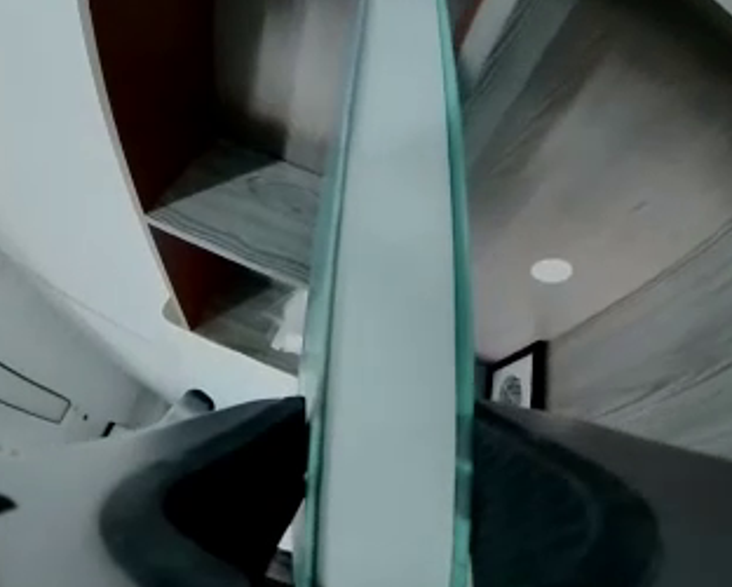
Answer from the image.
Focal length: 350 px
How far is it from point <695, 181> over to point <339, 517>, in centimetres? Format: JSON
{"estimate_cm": 38.5}
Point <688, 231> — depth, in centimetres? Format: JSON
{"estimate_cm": 29.3}
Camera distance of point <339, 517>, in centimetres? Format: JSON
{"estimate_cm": 8.2}
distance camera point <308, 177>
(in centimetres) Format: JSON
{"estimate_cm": 35.5}
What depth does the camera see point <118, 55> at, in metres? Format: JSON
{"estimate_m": 0.173}
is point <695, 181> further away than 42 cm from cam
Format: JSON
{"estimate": false}
